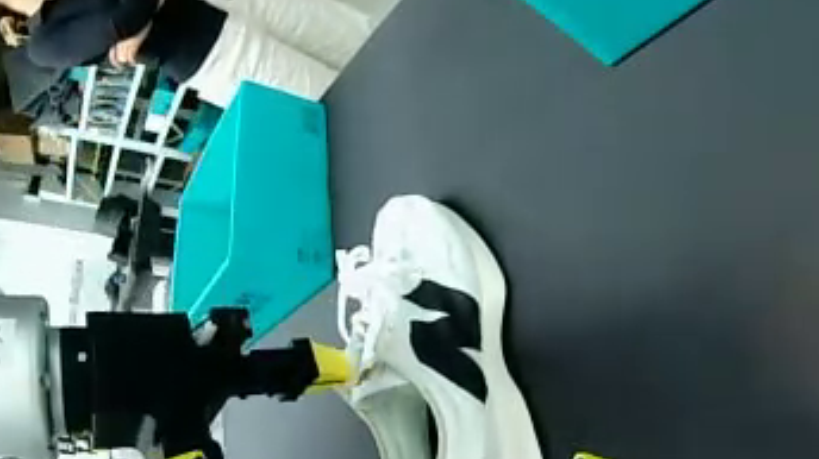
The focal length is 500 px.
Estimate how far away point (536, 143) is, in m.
0.386
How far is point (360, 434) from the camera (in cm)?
53.6
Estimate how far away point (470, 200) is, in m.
0.443
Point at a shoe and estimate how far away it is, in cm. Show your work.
Location: (420, 296)
Edge pixels: (360, 376), (502, 345)
Size in pixels = √((502 - 360)² + (376 - 345)²) = 145 px
Real size ≈ 10.9 cm
Distance from the camera = focal length · real size / size in pixels = 500 · 10.9 / 145 = 37.6 cm
